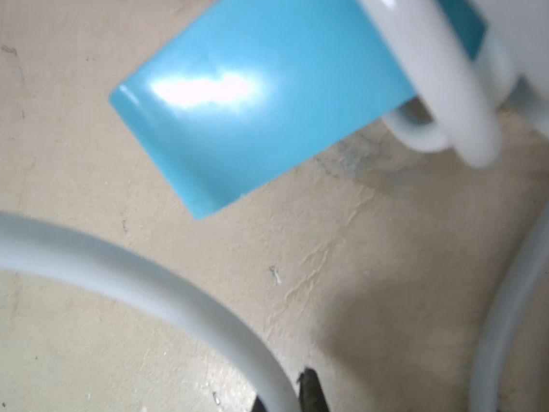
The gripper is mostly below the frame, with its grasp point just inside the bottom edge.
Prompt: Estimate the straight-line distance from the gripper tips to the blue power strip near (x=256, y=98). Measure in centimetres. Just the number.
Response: 7.8

